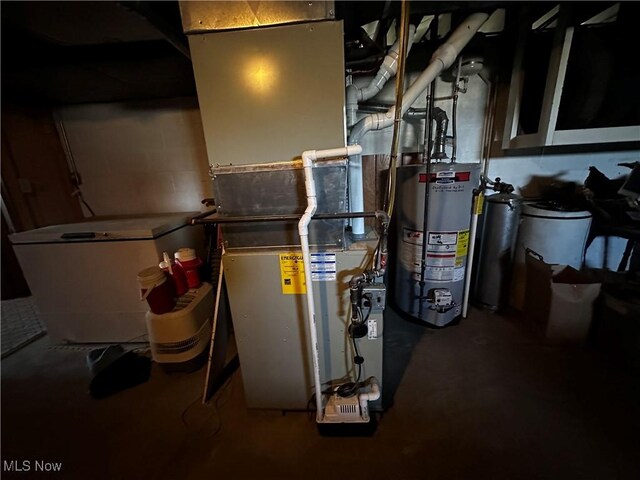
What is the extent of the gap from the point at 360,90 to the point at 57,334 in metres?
2.94

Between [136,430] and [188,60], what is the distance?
7.69 ft

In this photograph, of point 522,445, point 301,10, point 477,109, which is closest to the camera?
point 301,10

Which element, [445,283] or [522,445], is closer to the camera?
[522,445]

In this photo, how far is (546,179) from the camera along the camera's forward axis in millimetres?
2211

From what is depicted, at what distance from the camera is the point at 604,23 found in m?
1.61

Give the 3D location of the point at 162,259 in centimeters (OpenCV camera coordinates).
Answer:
(-113, 14, 176)

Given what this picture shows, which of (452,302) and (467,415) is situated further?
(452,302)

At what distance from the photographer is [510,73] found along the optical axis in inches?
78.0

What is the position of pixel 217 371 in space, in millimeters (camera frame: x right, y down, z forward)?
(-652, 836, 1562)

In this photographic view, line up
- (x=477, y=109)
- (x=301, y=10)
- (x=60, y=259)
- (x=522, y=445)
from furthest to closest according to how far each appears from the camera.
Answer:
1. (x=477, y=109)
2. (x=60, y=259)
3. (x=522, y=445)
4. (x=301, y=10)

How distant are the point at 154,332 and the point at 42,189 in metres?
2.37

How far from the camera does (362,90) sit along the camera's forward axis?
147 centimetres

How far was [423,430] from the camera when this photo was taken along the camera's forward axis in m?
1.24

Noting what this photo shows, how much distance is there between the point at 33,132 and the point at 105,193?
795mm

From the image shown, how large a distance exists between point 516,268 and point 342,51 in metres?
2.12

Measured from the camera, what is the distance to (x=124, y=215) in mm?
2537

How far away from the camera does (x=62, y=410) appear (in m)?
1.46

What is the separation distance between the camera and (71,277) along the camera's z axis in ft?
5.97

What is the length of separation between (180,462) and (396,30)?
2.85m

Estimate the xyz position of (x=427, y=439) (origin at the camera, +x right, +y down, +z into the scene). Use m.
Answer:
(0.52, 0.97, 1.20)

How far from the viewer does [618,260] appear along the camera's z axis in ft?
7.33

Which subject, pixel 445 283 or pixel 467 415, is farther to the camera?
pixel 445 283
